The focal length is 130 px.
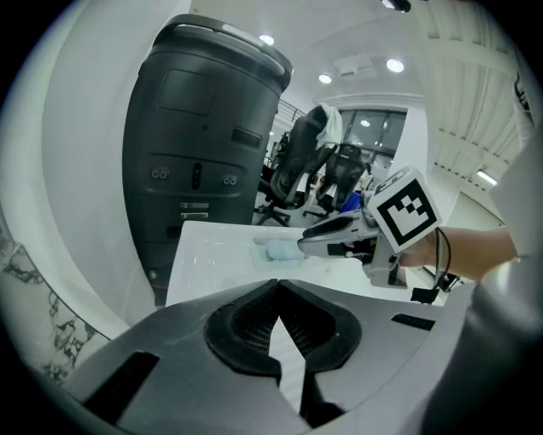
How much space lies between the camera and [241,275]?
195 mm

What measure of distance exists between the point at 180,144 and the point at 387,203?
0.474 meters

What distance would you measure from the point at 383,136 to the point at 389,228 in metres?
6.441

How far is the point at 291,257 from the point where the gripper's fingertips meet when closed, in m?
0.158

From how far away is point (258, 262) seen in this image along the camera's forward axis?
0.232 metres

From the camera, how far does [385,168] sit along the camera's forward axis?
3910mm

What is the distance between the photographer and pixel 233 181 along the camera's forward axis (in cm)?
45.4

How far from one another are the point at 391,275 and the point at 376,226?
6.9 cm

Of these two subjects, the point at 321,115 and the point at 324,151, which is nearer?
the point at 321,115

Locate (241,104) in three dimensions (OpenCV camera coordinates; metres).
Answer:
(-0.115, -0.357, 0.331)

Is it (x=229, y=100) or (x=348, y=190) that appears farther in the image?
(x=348, y=190)

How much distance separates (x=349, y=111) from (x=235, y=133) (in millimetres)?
7623

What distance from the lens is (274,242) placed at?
26.9 cm

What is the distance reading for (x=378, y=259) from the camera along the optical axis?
129 mm

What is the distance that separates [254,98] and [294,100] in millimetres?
6820

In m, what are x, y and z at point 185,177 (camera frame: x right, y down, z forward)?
(-0.288, -0.121, 0.345)

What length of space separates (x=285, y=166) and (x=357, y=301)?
0.994 m

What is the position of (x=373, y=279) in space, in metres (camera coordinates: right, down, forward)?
(0.128, 0.086, 0.137)

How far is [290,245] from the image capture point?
0.903ft

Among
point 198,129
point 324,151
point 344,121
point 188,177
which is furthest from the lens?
point 344,121

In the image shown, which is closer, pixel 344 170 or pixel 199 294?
pixel 199 294

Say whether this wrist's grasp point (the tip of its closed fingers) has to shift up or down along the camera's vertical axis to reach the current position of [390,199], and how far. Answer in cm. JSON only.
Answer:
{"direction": "up", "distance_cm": 6.9}

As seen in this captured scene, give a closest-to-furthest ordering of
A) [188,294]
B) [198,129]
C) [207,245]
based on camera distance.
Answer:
[188,294] → [207,245] → [198,129]

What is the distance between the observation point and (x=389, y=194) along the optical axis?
0.327 feet

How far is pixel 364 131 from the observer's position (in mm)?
4476

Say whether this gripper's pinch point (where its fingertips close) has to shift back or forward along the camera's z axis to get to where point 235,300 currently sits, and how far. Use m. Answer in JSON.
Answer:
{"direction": "back", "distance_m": 0.042}

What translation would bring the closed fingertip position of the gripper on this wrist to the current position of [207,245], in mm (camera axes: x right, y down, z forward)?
(-132, 1, 100)
